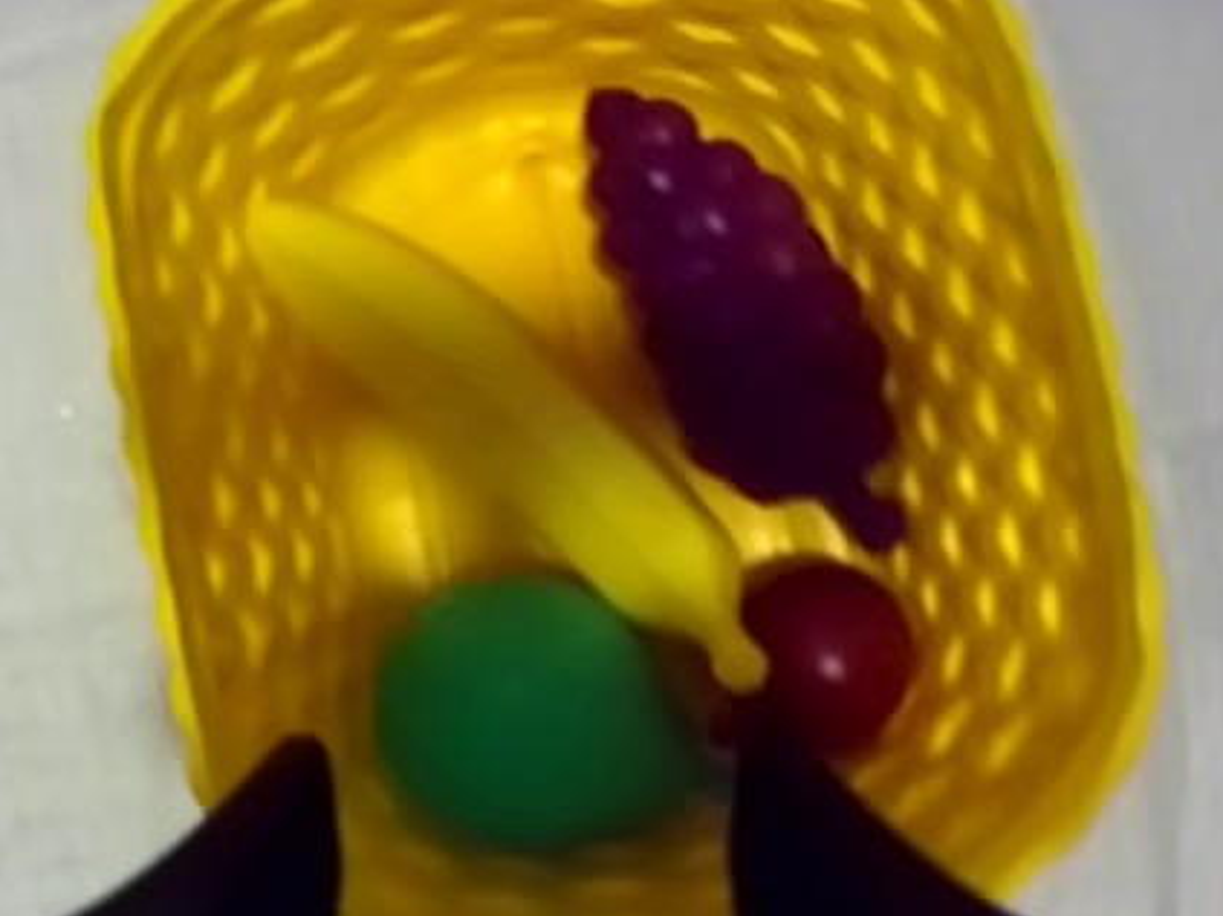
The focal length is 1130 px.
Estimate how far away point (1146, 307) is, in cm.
30.3
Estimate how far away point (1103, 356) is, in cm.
19.6
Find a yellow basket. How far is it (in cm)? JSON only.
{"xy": [1024, 495], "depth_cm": 23.5}
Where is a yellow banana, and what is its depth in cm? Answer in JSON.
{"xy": [510, 431], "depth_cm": 24.9}
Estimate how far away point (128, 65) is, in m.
0.17
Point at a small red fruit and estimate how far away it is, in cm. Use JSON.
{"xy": [839, 654], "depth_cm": 24.7}
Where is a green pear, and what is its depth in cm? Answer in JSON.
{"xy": [530, 709], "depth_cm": 22.1}
